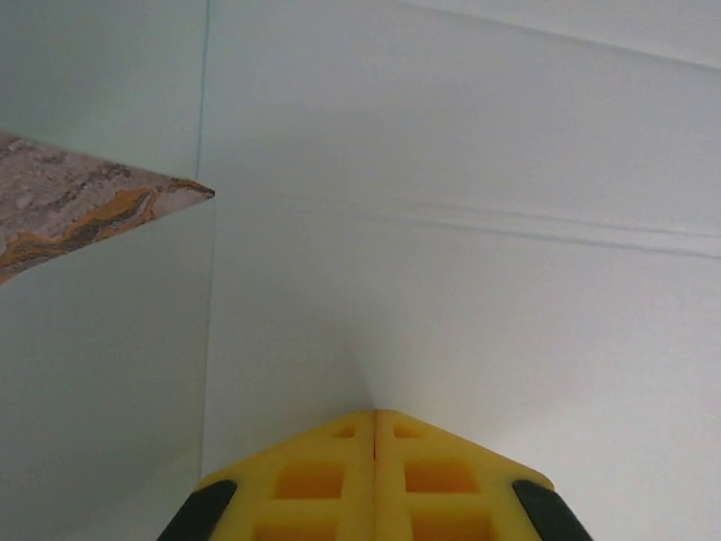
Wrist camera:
Question: depth of the pale paper box at (473, 282)
No need to be exact.
Answer: 9 cm or so.

Question: What depth would a depth sensor at the camera report for the spot at (319, 191)? No need to be exact.
Answer: Maybe 9 cm.

Question: Check: the spot at (297, 232) nearer than 20 cm to camera? Answer yes or no.
Answer: yes

Question: Estimate the camera's range to the spot at (536, 158). No need to be exact.
Answer: 9 cm, roughly.

Question: How far is the spot at (33, 344) from me, looking through this camera? No need to be exact.
Answer: About 8 cm from the camera.

Question: Please determine how far apart the spot at (33, 344) and the pale paper box at (473, 282) are. No need to be exact.
Answer: Best guess: 9 cm.

Question: Between the spot at (297, 232) and the spot at (539, 344), how far is it? No need to be exact.
Answer: About 6 cm, straight-line.

